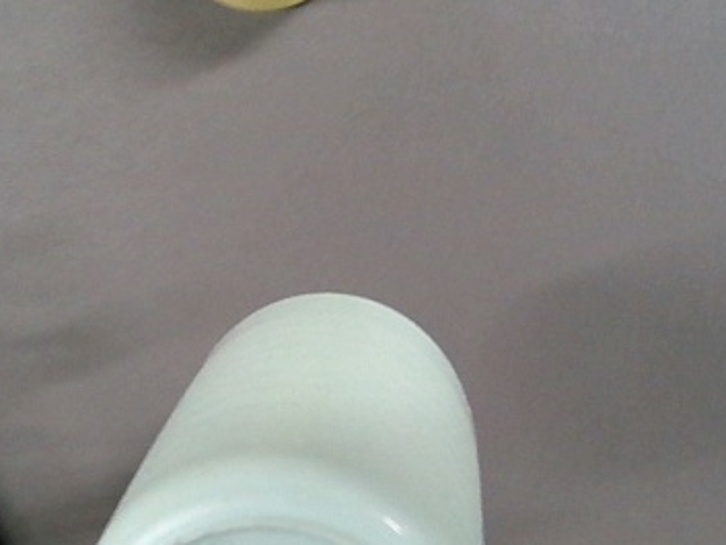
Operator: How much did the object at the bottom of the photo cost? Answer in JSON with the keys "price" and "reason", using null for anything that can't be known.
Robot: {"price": null, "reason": "The photo can't show what the object cost, so I can't tell."}
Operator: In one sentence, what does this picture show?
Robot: A pale green, rounded, smooth object seen close up at the bottom, over a plain greyish surface, with the edge of a yellow object at the top.
Operator: How far does point (358, 315) lie from the point of view of this shot (cm)? Tell me briefly.
Robot: The range from the camera to point (358, 315) is 16.3 centimetres.
Operator: Which is closer to the camera if you compare the mint green cup @ (291, 535) and point (574, 212)? Answer in a sentence.
Robot: In the depth comparison of the mint green cup @ (291, 535) and point (574, 212), the closer one is the mint green cup @ (291, 535).
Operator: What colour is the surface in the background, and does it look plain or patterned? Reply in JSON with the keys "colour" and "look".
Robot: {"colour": "greyish mauve", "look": "plain"}
Operator: From where this photo was taken, how far away is point (650, 200) (cm)? Tell me briefly.
Robot: The distance from the camera to point (650, 200) is 30.1 centimetres.
